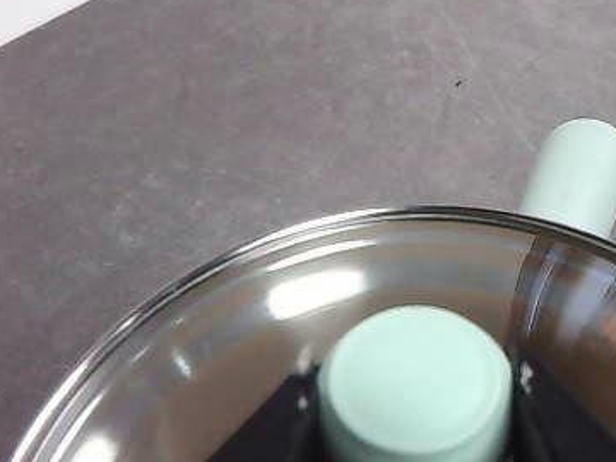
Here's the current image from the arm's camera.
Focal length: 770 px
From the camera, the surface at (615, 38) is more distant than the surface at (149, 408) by 32.2 centimeters.
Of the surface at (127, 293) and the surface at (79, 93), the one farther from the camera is the surface at (79, 93).
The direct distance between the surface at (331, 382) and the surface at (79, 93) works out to 44.0 centimeters.
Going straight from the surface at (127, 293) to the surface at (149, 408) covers 22.2 centimeters.
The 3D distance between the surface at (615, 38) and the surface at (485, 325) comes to 38.9 centimeters.
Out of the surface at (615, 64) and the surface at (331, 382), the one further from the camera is the surface at (615, 64).
